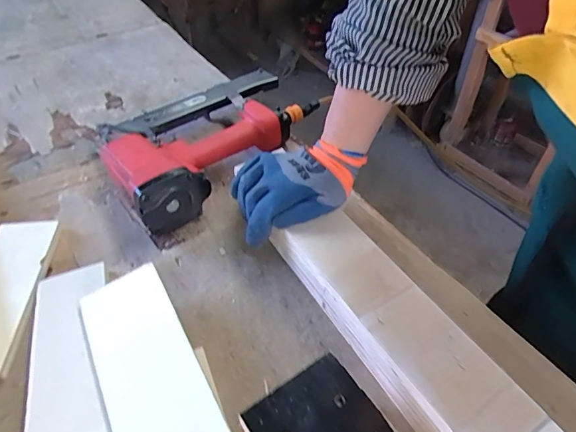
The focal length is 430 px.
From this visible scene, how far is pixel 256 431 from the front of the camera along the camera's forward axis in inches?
12.41

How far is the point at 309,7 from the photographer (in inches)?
75.47

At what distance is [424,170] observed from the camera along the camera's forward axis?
151.0 centimetres

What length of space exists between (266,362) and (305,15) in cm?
183.6

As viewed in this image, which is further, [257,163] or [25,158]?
[25,158]

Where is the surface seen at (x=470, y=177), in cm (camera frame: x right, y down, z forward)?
(63.8, -13.6, 146.5)

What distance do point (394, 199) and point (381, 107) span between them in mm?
1059

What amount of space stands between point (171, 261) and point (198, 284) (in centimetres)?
5.3

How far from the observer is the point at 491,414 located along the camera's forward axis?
32.3 centimetres

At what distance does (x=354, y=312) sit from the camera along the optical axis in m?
0.393

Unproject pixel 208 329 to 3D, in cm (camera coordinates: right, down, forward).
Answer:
(-8.5, 12.1, 46.1)

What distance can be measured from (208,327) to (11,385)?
0.193 metres

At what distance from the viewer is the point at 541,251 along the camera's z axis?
0.550 metres

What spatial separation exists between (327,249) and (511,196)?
3.927 feet

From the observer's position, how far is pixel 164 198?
52.3cm

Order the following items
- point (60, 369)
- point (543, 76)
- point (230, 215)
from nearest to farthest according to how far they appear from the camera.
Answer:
point (543, 76) < point (60, 369) < point (230, 215)

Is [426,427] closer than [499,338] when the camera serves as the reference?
Yes

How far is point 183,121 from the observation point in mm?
685

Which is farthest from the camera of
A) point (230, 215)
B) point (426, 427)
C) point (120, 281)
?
point (230, 215)

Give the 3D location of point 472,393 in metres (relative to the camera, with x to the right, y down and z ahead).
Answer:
(0.147, 0.141, 0.335)

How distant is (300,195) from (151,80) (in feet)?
1.718

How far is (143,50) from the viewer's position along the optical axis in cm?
91.7

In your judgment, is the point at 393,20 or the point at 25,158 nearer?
the point at 393,20
